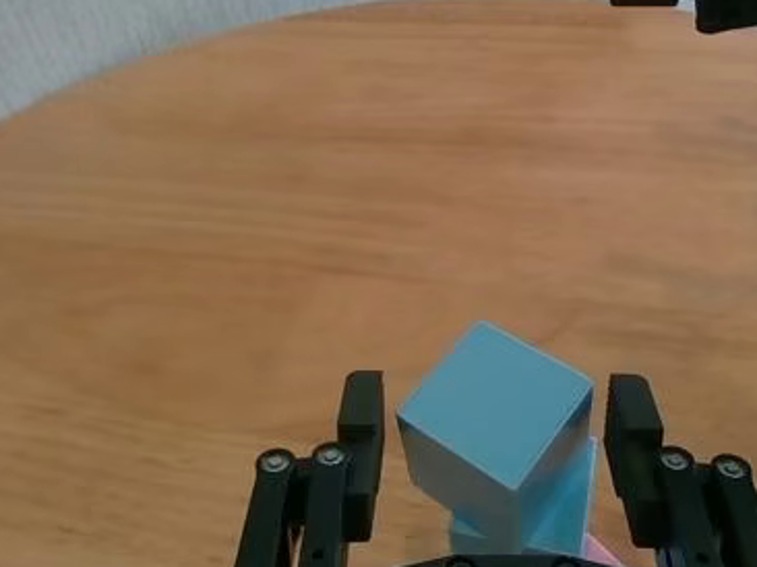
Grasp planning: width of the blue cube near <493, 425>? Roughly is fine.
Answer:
Approx. 3 cm
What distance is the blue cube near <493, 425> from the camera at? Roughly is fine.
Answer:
Approx. 16 cm
